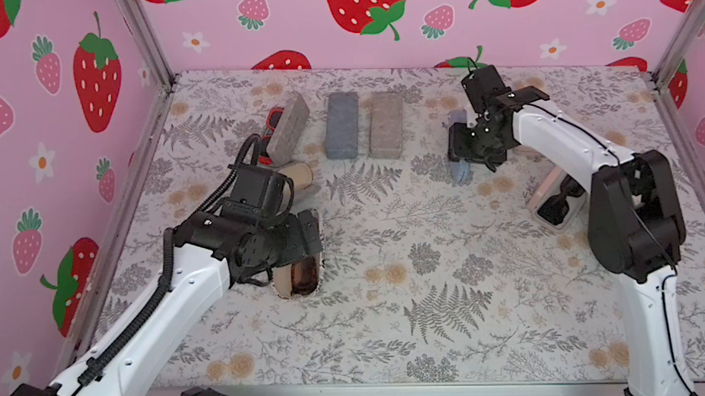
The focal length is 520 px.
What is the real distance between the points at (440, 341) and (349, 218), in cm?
27.8
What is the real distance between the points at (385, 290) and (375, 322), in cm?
5.6
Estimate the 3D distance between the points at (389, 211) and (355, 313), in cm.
20.5
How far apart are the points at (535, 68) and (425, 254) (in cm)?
56.6
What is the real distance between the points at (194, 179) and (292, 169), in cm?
20.7
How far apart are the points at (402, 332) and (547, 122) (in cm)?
42.6
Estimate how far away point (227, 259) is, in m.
0.556
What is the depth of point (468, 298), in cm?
90.1
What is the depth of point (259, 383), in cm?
81.8
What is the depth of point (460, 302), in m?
0.896
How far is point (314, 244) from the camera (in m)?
0.763
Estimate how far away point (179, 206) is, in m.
1.018
